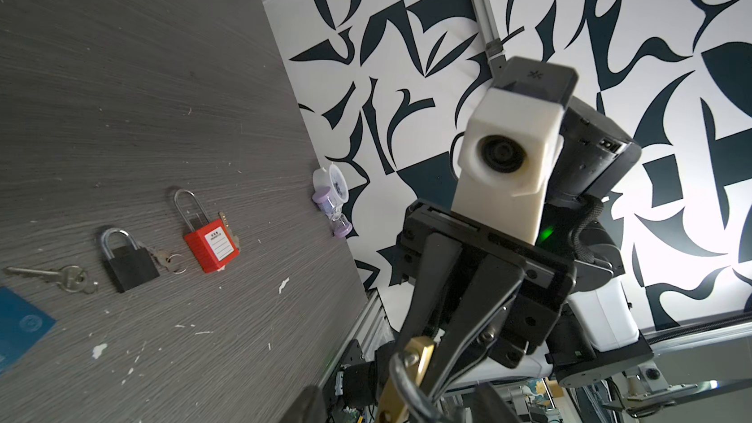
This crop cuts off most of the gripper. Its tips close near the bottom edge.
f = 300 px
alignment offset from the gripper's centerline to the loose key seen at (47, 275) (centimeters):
left: 24.4 / down: 3.4
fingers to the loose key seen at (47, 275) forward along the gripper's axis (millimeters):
119
